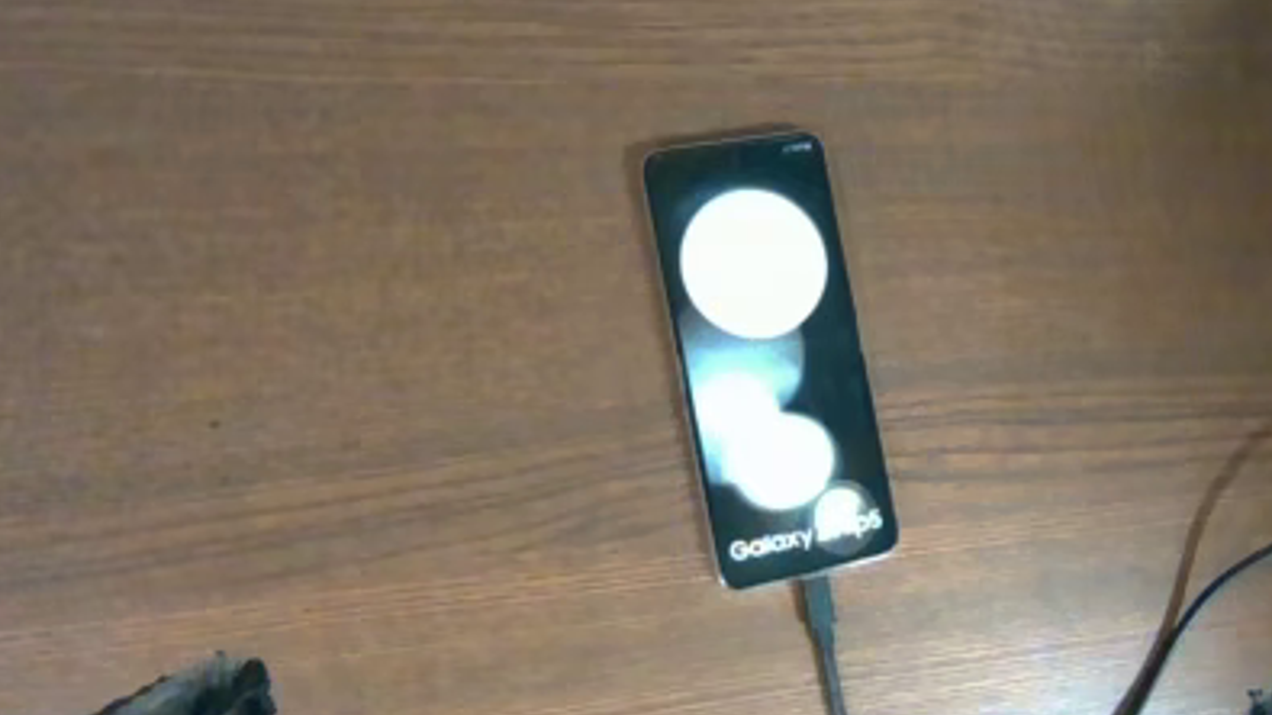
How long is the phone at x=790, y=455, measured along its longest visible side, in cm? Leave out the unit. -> 16.5
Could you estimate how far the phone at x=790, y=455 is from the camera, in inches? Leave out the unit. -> 15.5
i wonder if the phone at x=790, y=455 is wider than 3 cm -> yep
